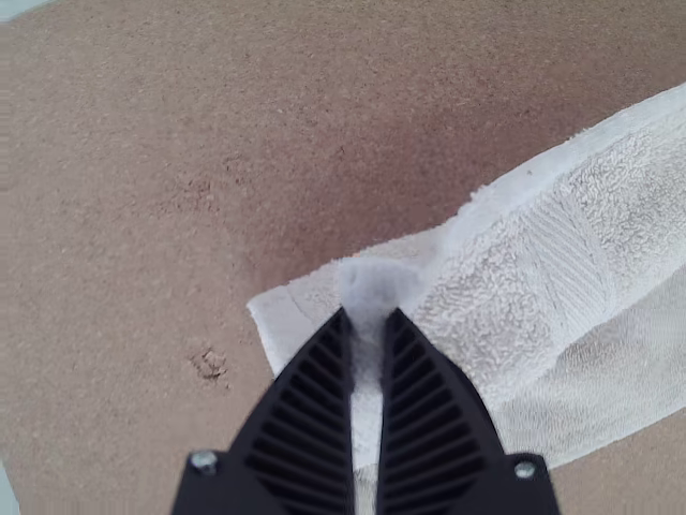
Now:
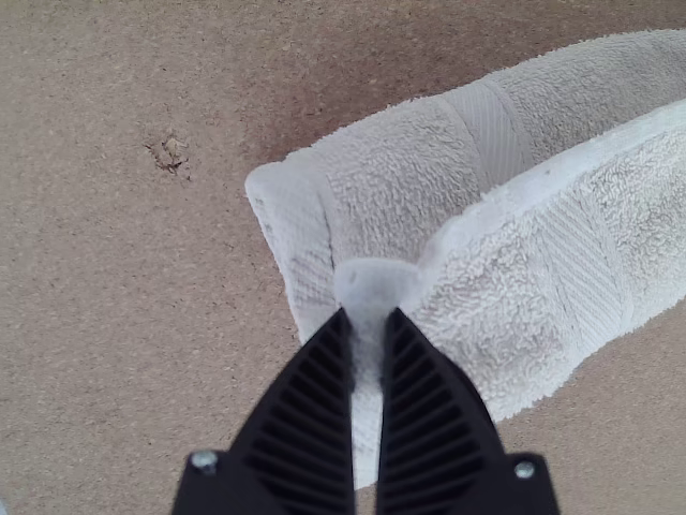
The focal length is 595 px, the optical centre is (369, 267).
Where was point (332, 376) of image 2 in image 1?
on the gripper
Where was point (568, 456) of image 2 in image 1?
out of view
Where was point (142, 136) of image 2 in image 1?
[184, 351]
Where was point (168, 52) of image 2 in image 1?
[203, 273]
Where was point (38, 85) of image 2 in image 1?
[82, 287]
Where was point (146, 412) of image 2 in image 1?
out of view
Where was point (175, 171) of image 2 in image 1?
[215, 383]
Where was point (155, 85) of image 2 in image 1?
[194, 305]
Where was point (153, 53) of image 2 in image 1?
[189, 273]
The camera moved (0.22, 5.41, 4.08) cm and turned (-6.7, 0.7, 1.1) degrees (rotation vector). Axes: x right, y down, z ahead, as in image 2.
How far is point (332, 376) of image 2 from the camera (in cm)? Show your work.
Same point in image 1: it moves with the camera, so can't triangulate
Estimated depth ≈ 11.2 cm
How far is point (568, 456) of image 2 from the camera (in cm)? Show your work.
Same point in image 1: out of view, so can't triangulate
Estimated depth ≈ 23.0 cm
